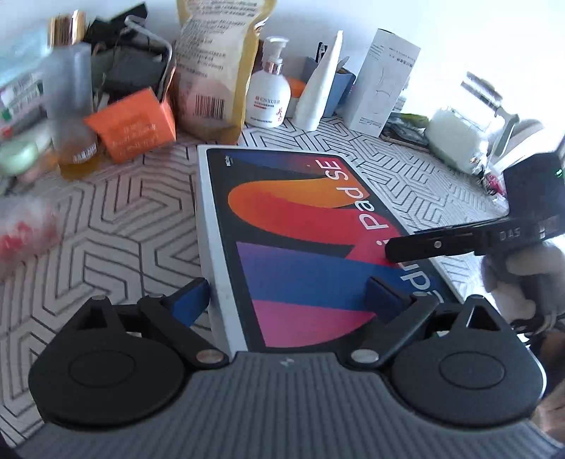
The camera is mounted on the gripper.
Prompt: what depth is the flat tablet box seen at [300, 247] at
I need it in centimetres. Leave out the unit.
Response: 16.2

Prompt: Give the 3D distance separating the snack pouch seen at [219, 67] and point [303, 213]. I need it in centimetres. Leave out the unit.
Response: 19.3

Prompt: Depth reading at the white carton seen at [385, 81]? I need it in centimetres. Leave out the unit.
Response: 41.1

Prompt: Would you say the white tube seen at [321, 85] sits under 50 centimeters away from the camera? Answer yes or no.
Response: Yes

